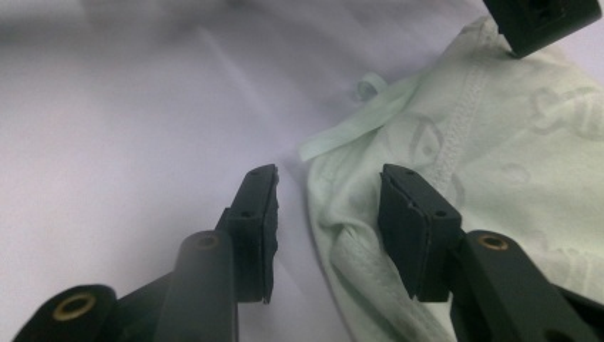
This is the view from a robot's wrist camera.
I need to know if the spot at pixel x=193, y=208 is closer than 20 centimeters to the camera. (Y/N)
Y
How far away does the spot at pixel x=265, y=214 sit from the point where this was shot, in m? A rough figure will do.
0.08 meters
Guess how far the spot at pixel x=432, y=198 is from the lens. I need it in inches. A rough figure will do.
3 inches
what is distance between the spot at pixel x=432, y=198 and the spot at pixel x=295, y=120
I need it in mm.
73 millimeters
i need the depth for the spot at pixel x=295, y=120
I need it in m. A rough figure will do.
0.13 meters
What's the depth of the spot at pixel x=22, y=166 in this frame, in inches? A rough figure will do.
5 inches
